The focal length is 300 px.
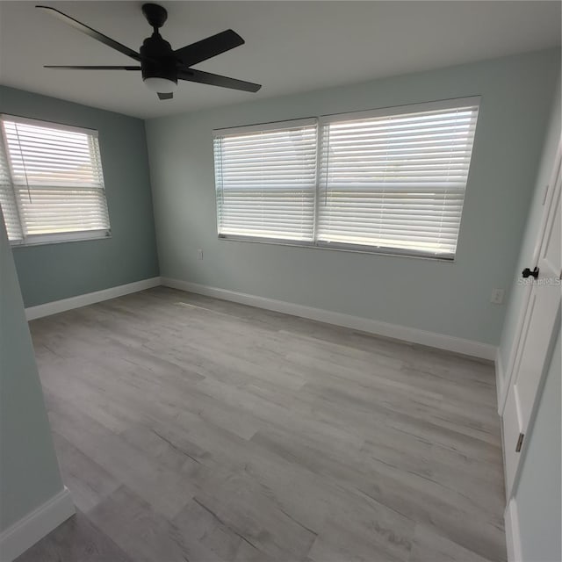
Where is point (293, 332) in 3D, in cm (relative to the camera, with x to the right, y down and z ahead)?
(13, 54, 317)

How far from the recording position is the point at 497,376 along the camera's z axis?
7.78ft

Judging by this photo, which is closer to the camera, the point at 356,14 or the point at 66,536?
the point at 66,536

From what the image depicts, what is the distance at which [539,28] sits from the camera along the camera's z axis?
1816 mm

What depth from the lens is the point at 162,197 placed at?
14.4 ft

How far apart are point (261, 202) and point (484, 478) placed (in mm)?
3110

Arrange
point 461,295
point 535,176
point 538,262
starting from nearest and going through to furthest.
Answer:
point 538,262
point 535,176
point 461,295

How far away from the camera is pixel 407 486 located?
4.83 ft

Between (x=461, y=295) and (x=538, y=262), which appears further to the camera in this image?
(x=461, y=295)

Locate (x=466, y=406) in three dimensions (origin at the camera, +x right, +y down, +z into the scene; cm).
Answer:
(126, 85, 205)

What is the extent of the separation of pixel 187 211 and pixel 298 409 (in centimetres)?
321

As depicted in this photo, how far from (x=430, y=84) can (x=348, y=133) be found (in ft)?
2.44

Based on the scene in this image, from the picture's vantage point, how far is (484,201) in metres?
2.45

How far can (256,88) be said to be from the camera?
212cm

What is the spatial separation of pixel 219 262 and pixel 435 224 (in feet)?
8.64

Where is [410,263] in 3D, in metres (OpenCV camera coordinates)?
(1.22, -0.16, 2.85)

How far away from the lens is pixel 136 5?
66.1 inches

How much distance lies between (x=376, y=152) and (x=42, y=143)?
3.51 m

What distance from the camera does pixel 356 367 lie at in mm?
2514

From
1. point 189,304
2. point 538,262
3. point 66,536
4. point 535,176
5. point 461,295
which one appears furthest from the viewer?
point 189,304

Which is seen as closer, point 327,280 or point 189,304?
point 327,280

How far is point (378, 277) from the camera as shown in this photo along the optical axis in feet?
9.93

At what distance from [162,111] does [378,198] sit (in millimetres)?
2889
